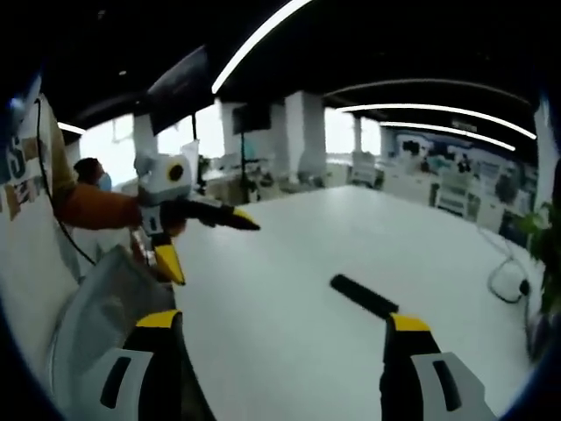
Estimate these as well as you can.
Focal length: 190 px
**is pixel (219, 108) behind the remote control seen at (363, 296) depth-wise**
Yes.

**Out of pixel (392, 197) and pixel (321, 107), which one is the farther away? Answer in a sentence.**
It would be pixel (321, 107).

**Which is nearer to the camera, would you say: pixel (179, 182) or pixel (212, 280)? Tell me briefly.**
Should be pixel (179, 182).

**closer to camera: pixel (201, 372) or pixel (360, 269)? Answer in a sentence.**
Pretty sure it's pixel (201, 372).

